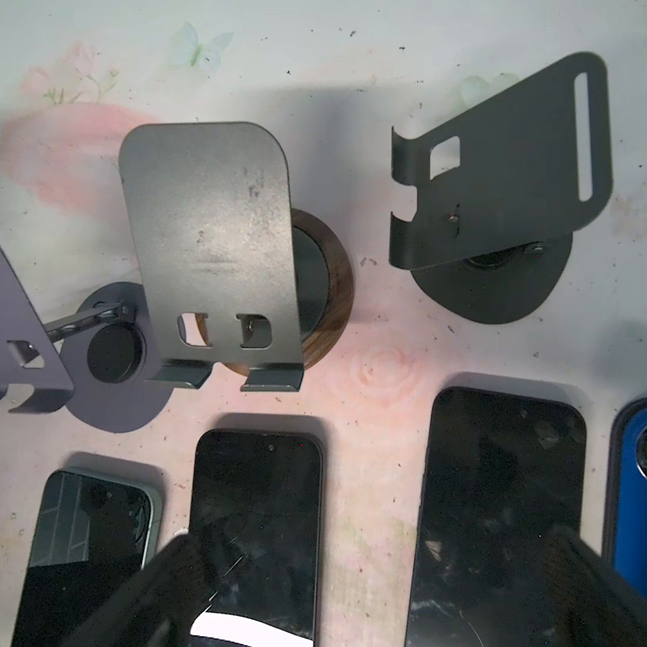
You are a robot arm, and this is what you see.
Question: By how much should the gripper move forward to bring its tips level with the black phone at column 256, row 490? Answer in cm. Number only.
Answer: 9

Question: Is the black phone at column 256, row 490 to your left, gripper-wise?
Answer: yes

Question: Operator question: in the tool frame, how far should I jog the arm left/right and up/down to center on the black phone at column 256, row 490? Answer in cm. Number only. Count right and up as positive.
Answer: (-6, -8)

